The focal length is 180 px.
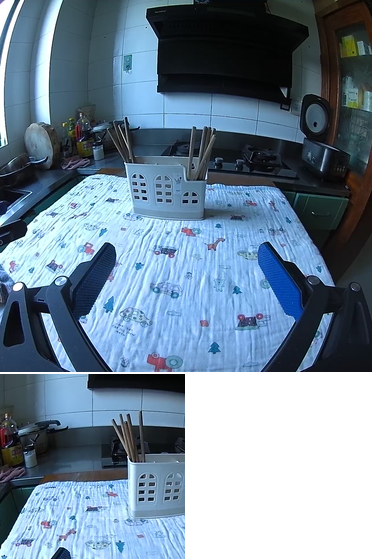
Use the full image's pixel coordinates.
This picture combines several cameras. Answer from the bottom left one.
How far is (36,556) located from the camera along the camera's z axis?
32.2 centimetres

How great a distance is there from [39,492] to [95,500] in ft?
0.686

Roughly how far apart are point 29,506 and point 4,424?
23.16 inches

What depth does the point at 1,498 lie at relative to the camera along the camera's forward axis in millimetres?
706

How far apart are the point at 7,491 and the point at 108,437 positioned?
2.418 feet

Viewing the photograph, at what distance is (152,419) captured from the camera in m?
1.181

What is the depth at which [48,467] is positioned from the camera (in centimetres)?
87.0

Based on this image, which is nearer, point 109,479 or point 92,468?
point 109,479

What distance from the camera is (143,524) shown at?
0.383 m

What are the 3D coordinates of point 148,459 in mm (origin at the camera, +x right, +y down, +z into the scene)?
(131, -18, 416)

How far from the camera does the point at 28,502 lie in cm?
54.0

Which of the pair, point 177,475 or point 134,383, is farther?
point 134,383

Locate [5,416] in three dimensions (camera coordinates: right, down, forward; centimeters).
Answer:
(-48.0, -27.8, 86.2)

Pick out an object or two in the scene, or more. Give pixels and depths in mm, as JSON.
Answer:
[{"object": "pot", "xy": [41, 441], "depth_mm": 1068}, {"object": "white plastic utensil holder", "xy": [166, 485], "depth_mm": 373}]

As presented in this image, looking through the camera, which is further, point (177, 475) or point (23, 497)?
point (23, 497)

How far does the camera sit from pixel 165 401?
112.6 centimetres

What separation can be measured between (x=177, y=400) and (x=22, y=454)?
1058 mm

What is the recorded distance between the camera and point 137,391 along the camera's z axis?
111.8cm
